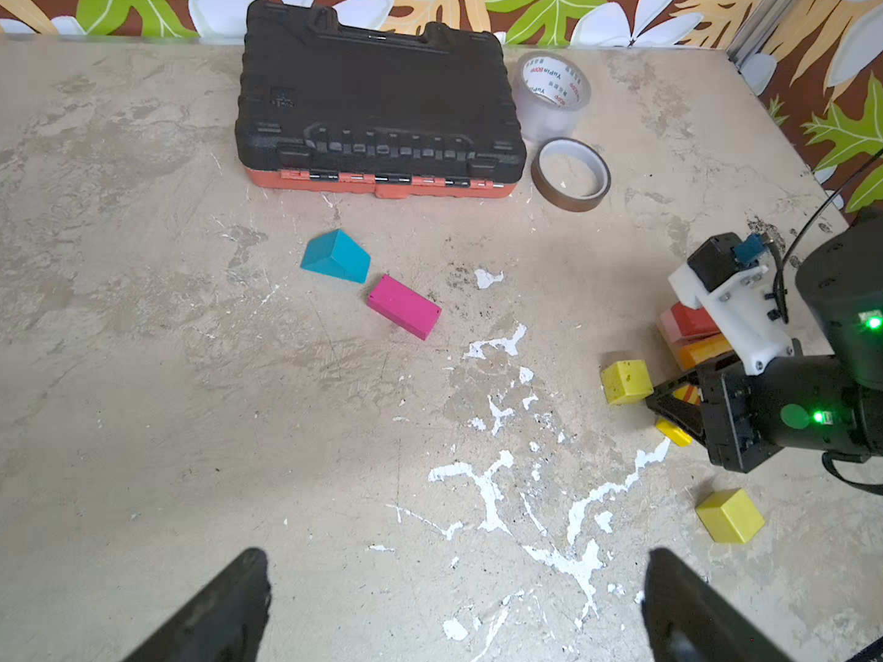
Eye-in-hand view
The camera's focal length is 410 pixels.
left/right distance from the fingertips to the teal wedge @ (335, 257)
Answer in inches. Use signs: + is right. -3.9
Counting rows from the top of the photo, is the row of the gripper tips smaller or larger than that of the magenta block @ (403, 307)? larger
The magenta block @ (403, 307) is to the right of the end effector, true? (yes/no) no
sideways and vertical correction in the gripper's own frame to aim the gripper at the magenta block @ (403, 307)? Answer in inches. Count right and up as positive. -1.7, -1.9
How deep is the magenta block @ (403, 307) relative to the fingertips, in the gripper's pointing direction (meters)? 0.273
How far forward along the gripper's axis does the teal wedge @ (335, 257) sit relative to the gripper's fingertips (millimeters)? 285
